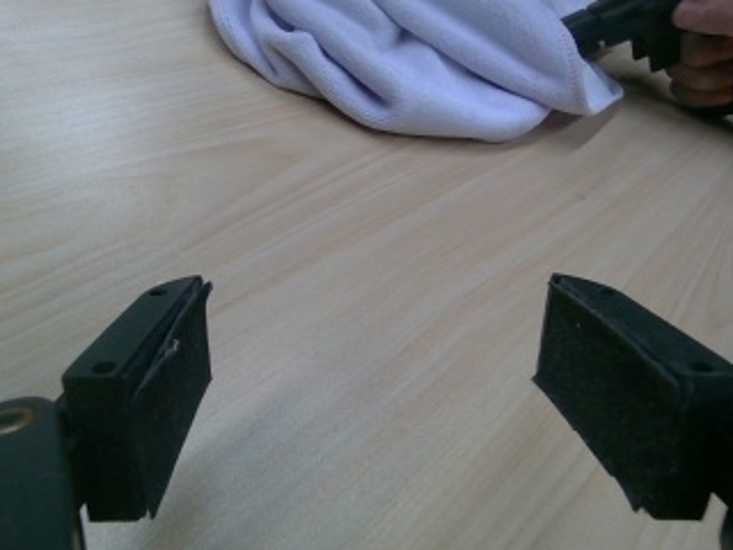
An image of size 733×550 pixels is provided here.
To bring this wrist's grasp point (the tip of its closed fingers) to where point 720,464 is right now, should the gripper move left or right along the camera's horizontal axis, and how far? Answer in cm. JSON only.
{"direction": "right", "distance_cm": 4.8}

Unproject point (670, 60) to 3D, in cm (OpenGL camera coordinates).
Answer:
(20.5, 14.5, -35.2)

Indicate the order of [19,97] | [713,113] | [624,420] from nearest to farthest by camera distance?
[624,420], [19,97], [713,113]

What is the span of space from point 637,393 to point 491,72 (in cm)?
24.8

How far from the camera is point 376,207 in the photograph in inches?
8.67

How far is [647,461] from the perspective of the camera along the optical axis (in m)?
0.077

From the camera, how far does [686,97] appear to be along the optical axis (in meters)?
0.378

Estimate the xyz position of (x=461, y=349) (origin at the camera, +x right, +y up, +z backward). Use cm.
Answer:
(3.4, -2.7, -18.5)

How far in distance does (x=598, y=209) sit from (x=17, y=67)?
0.290 metres

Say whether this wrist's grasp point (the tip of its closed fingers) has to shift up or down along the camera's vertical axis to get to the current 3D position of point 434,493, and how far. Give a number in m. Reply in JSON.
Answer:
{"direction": "down", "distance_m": 0.057}

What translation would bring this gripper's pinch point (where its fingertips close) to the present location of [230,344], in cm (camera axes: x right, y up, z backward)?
(-4.5, -1.5, -4.3)

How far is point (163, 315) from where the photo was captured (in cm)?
8.0

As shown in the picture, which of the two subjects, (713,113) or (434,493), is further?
(713,113)

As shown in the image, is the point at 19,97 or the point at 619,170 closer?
the point at 19,97

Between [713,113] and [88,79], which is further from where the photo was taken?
[713,113]

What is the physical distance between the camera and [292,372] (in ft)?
0.519

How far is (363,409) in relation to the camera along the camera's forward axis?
6.22 inches

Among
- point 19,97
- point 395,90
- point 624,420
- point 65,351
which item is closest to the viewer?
point 624,420

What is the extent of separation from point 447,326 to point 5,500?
0.157 m

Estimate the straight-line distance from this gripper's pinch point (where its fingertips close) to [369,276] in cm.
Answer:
8.0

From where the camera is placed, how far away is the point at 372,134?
0.254 meters

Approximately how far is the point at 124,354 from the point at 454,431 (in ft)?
0.395

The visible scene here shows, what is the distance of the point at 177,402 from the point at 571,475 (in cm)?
13.7

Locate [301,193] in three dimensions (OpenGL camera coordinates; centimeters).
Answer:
(-2.8, 3.4, -21.0)

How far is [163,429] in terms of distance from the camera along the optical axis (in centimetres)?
7.5

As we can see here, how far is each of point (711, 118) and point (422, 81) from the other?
0.267m

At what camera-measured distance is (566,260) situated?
237 mm
